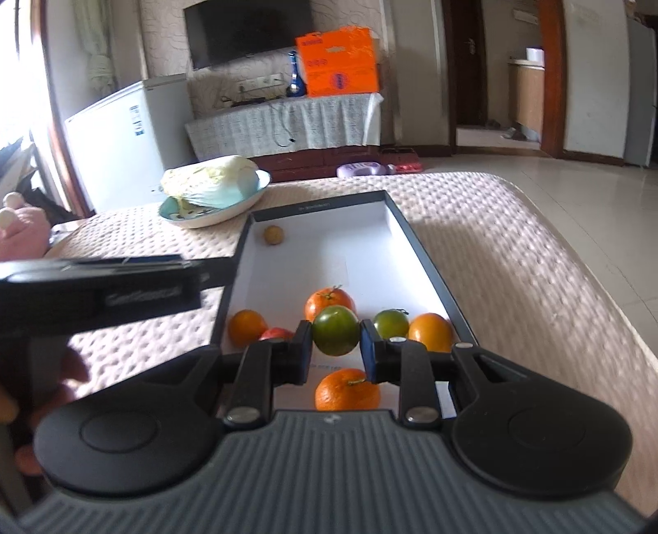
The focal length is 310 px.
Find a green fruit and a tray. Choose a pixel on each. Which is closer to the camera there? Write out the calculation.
Green fruit: at (337, 323), depth: about 12.8 cm
Tray: at (357, 243), depth: about 34.8 cm
Depths: 12.8 < 34.8
Closer to the camera: green fruit
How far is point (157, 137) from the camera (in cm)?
153.2
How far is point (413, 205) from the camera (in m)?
0.416
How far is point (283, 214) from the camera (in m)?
0.370
